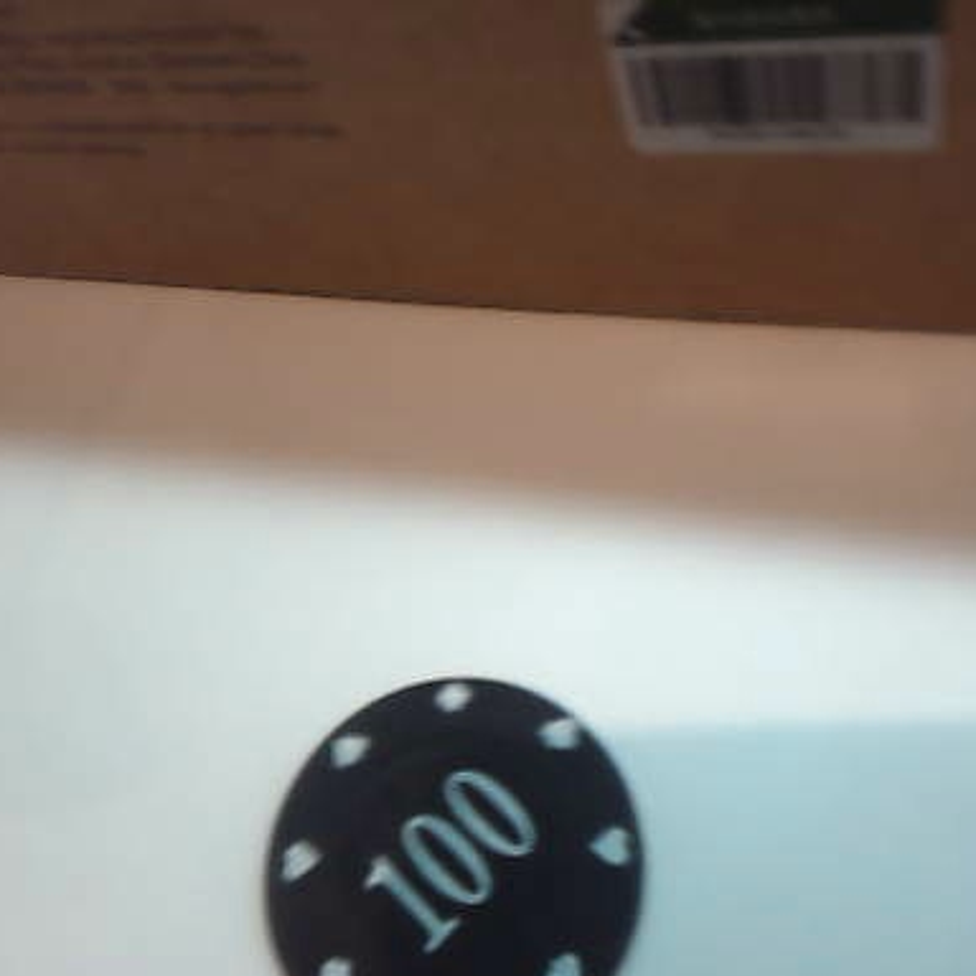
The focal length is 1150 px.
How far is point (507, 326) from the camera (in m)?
0.141
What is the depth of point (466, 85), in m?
0.111
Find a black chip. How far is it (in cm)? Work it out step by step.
Location: (453, 870)
Edge pixels: (269, 848), (640, 896)
Apparent span = √((640 − 269)² + (896 − 848)²) = 374 px
Real span ≈ 3.8 cm
Distance from the camera = focal length × real span / apparent span = 1150 × 3.8 / 374 = 11.7 cm
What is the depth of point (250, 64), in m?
0.116
